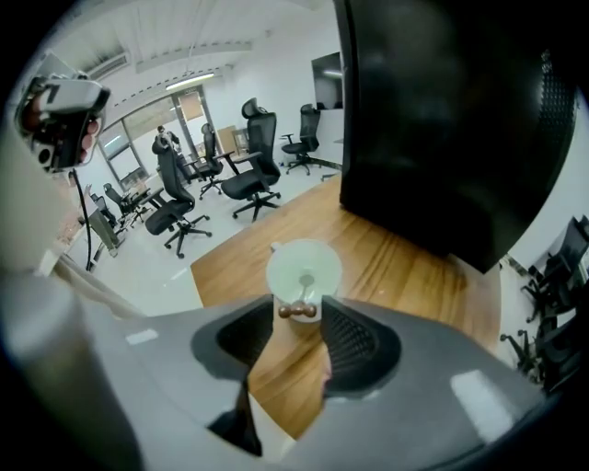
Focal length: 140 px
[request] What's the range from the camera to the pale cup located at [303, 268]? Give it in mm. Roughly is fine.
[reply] ~143 mm
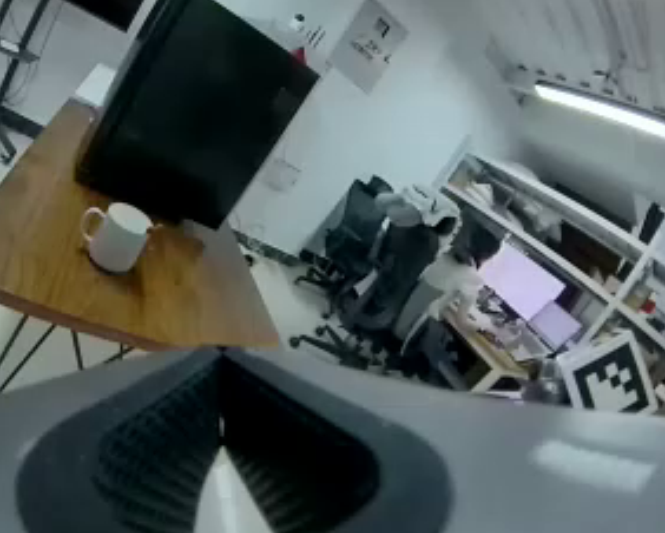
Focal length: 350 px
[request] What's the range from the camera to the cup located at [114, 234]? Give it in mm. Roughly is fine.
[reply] ~470 mm
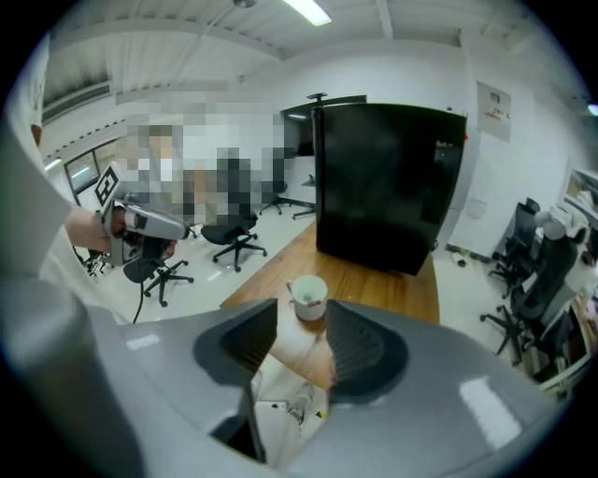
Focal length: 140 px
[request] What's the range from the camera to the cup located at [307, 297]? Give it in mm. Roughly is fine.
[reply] ~294 mm
